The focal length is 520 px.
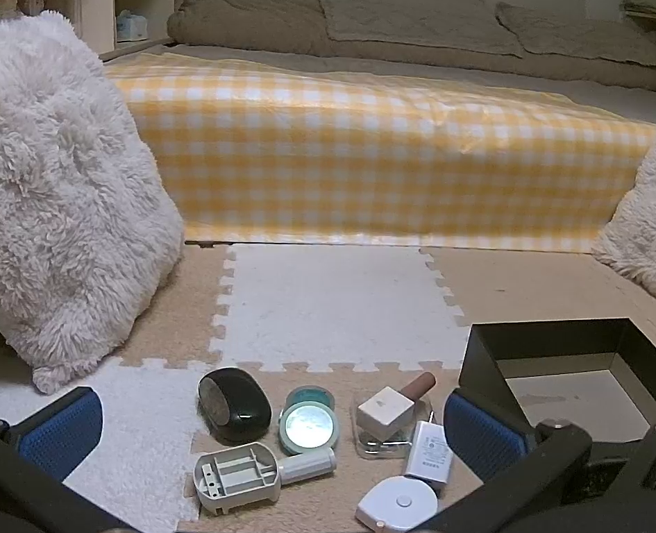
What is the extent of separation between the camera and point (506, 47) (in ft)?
5.64

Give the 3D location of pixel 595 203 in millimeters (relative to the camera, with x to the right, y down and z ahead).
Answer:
(446, -103, 772)

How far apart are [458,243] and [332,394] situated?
1.337 feet

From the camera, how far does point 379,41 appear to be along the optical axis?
64.13 inches

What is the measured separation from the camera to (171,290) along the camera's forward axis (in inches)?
24.57

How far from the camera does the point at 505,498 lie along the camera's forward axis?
0.07 m

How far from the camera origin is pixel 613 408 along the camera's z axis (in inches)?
18.14

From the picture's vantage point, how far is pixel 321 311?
1.996ft

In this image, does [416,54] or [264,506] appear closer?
[264,506]

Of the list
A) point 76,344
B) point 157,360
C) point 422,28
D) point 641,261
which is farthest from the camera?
point 422,28

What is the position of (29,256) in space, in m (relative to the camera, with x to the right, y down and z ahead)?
(-0.259, -0.009, 0.398)

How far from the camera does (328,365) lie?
1.697 ft

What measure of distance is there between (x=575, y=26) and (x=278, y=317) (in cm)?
196.2

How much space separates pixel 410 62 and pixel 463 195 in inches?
43.41

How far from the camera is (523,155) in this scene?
2.315ft

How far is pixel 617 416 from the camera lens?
0.45 metres

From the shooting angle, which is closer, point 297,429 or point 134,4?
point 297,429

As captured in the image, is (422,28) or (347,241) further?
(422,28)

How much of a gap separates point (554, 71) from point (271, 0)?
1.09 metres

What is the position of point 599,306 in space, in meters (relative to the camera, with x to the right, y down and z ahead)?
(0.381, 0.054, 0.651)

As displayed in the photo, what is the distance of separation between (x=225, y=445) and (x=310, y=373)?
12.4cm

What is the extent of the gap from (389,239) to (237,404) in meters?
0.44

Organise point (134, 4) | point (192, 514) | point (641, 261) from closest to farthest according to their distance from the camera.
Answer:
point (192, 514) → point (641, 261) → point (134, 4)
